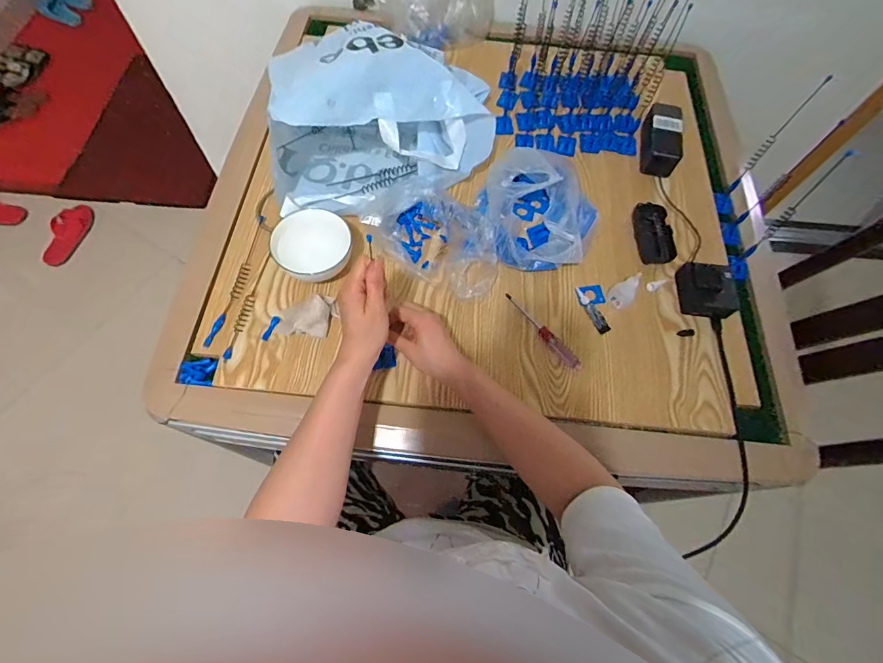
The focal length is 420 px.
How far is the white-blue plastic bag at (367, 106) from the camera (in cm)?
67.6
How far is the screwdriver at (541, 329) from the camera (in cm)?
60.9
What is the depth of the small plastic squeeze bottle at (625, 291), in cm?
60.8
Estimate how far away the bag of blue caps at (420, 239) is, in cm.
64.3
